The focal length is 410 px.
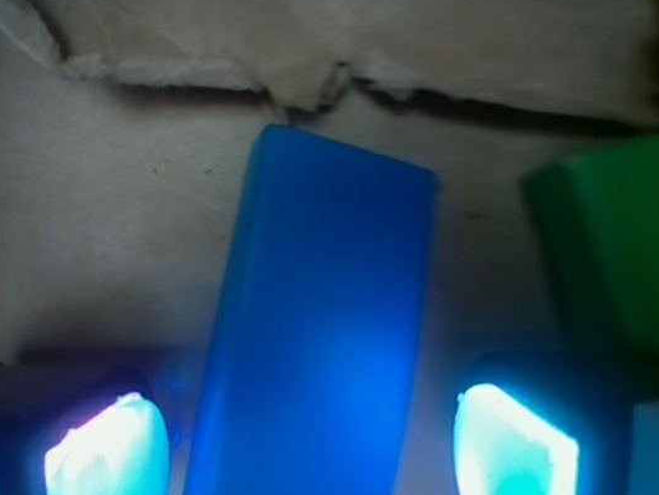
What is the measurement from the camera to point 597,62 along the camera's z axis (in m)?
0.080

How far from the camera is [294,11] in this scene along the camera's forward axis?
0.074 metres

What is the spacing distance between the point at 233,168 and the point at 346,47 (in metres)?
0.031

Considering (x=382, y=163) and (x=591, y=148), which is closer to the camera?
(x=382, y=163)

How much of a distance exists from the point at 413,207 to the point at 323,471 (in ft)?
0.134

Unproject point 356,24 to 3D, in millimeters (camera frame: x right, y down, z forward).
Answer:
(5, -43, 78)

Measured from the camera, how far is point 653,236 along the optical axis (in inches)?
2.85

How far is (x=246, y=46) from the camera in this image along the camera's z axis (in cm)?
6.8

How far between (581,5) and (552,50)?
0.015 metres

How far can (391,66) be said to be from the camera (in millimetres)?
71

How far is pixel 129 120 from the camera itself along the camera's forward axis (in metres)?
0.070

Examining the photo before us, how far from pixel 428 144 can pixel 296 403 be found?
5.4cm

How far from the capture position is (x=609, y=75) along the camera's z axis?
81 mm

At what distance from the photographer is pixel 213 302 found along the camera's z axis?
0.234ft

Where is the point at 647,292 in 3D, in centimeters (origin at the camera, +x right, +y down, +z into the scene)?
(5.5, 0.8, 7.1)

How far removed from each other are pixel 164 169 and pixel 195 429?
4.4 cm

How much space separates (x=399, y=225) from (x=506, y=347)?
3.8cm

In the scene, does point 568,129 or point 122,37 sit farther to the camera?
point 568,129

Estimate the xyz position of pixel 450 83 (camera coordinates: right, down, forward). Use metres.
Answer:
(0.022, -0.029, 0.074)

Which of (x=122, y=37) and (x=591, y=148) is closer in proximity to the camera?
(x=122, y=37)

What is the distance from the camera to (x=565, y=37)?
0.263ft
